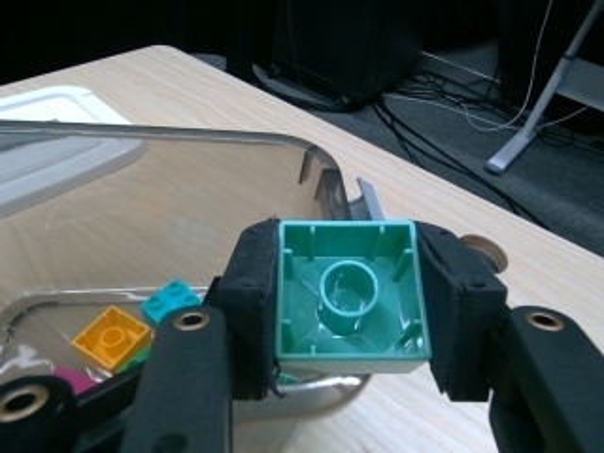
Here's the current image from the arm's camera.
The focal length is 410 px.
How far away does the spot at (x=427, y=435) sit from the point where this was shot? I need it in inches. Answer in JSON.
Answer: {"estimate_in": 10.2}
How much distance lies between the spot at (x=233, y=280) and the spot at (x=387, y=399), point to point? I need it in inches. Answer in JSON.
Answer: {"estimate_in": 9.2}
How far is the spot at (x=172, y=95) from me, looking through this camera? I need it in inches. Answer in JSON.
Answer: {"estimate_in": 20.6}
